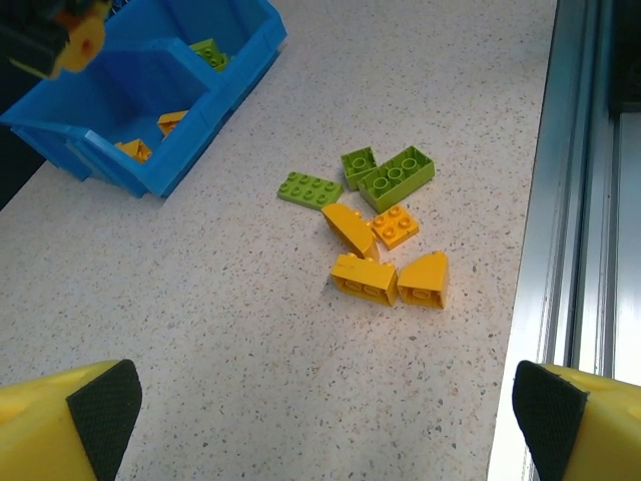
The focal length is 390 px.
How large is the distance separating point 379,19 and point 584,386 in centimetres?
58.6

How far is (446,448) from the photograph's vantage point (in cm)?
24.4

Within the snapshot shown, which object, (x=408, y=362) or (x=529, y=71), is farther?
(x=529, y=71)

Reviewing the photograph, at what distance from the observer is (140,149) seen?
1.627 ft

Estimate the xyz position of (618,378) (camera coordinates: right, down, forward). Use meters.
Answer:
(0.183, 0.085, 0.237)

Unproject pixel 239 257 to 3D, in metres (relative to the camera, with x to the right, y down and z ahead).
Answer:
(-0.079, 0.017, 0.385)

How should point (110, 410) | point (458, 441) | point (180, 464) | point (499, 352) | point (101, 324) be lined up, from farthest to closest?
point (101, 324) → point (180, 464) → point (499, 352) → point (458, 441) → point (110, 410)

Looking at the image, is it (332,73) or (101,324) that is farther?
(332,73)

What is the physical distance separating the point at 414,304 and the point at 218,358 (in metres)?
0.169

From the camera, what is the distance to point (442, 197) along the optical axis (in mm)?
349

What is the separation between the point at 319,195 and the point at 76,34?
264 millimetres

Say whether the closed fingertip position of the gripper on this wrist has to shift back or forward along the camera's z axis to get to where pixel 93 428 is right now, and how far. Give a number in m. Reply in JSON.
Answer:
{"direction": "back", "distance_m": 0.017}

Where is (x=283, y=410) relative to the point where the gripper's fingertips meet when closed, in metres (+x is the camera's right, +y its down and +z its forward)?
(-0.028, 0.092, 0.195)

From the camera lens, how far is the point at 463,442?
0.242 meters

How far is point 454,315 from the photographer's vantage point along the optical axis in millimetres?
288

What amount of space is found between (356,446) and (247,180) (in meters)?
0.296

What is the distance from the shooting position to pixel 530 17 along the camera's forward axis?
1.476 feet

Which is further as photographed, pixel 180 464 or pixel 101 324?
pixel 101 324

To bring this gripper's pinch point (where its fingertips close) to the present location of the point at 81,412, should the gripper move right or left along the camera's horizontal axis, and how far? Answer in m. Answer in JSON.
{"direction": "left", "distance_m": 0.046}

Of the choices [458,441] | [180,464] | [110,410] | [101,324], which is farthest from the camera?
[101,324]

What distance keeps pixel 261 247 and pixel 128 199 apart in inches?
8.94

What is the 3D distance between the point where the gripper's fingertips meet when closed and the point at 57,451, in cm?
5.4

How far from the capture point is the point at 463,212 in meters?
0.334

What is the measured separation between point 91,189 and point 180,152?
18.0 centimetres

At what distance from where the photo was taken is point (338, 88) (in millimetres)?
488

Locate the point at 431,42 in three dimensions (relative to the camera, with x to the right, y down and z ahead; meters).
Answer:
(0.138, -0.245, 0.481)

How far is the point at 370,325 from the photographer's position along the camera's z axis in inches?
11.98
